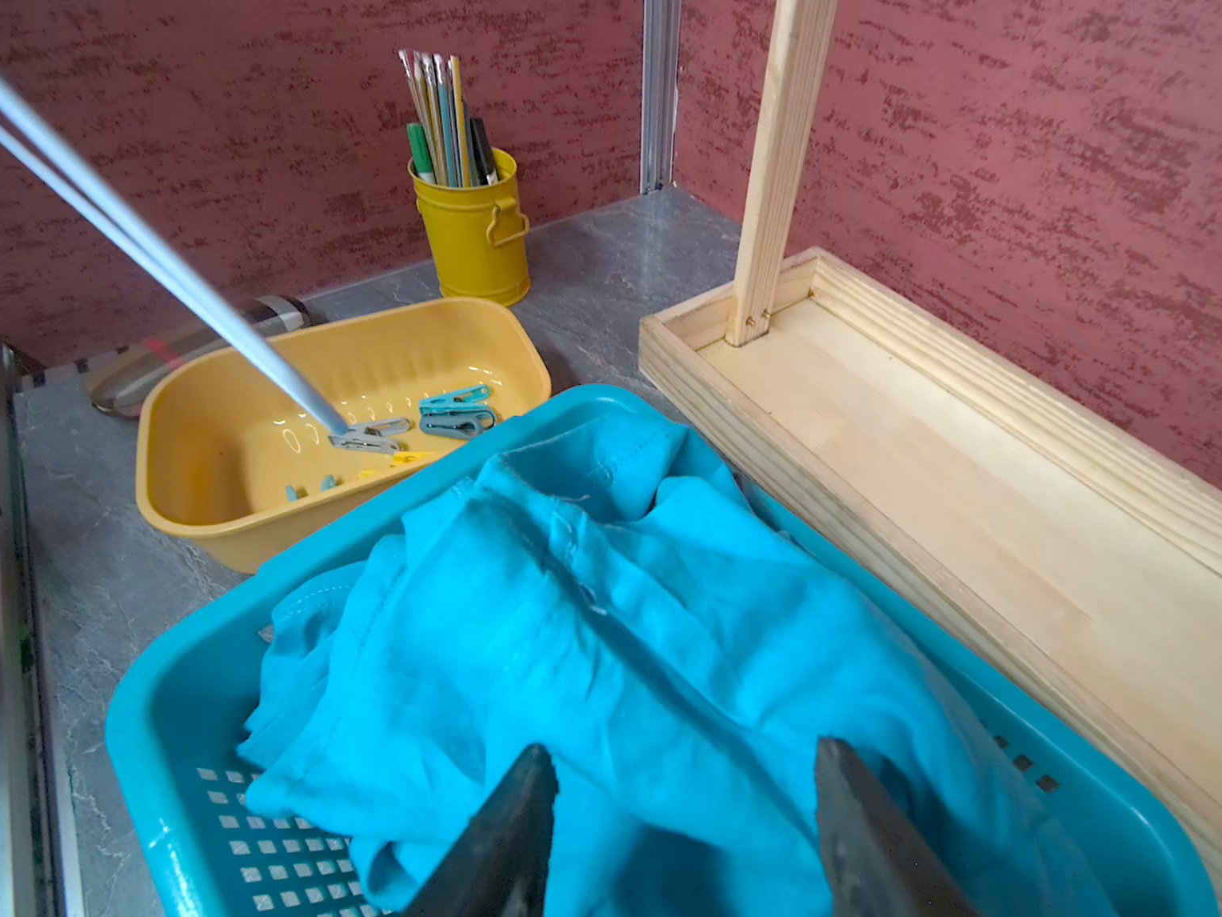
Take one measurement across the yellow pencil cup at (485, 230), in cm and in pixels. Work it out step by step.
True size: about 9.4 cm
Edges: (430, 242), (529, 222)
Size in the image = sqrt((529 - 430)^2 + (242 - 222)^2) = 101 px
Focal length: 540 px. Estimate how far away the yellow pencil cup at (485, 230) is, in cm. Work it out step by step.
Depth = focal length * true size / size in the image = 540 * 9.4 / 101 = 50.3 cm
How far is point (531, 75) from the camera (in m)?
0.631
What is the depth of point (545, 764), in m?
0.090
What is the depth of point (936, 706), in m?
0.110
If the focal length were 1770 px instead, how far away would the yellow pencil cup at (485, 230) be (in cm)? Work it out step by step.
Depth = focal length * true size / size in the image = 1770 * 9.4 / 101 = 164.7 cm
